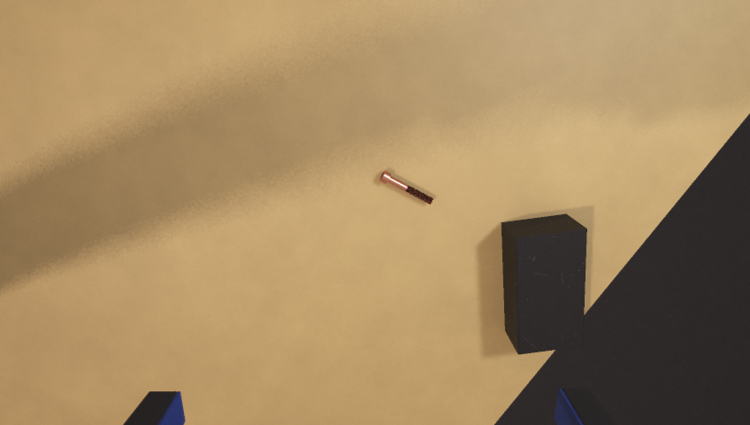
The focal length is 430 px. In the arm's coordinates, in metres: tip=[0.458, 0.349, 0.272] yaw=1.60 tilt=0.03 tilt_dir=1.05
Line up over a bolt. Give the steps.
Bolt: pixel (404, 187)
Spot straight below the gripper: (363, 191)
Error right in the image ≈ 0.032 m
Error up in the image ≈ 0.006 m
Image right, in the arm's axes = (cos(yaw), sin(yaw)) = (cos(1.60), sin(1.60)) = (-0.029, 1.000)
Image up, in the arm's axes = (-sin(yaw), cos(yaw)) = (-1.000, -0.029)
Move = error right × image right + error up × image up = 0.032 × (-0.029, 1.000) + 0.006 × (-1.000, -0.029) = (-0.007, 0.032) m
Goal = tip + move = (0.458, 0.349) + (-0.007, 0.032) = (0.451, 0.381) m
Distance to move = √((-0.007)² + 0.032²) = 0.033 m
Lined up before the move (within 0.02 m)? 0.033 ≥ 0.02, so no
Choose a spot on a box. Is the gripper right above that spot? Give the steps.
Box: pixel (544, 282)
Spot straight below the gripper: (363, 191)
Error right in the image ≈ 0.137 m
Error up in the image ≈ -0.063 m
Image right, in the arm's axes = (cos(yaw), sin(yaw)) = (cos(1.60), sin(1.60)) = (-0.029, 1.000)
Image up, in the arm's axes = (-sin(yaw), cos(yaw)) = (-1.000, -0.029)
Move = error right × image right + error up × image up = 0.137 × (-0.029, 1.000) + (-0.063) × (-1.000, -0.029) = (0.059, 0.139) m
Goal = tip + move = (0.458, 0.349) + (0.059, 0.139) = (0.517, 0.488) m
Distance to move = √(0.059² + 0.139²) = 0.151 m
Lined up (within 0.02 m)? 0.151 ≥ 0.02, so no
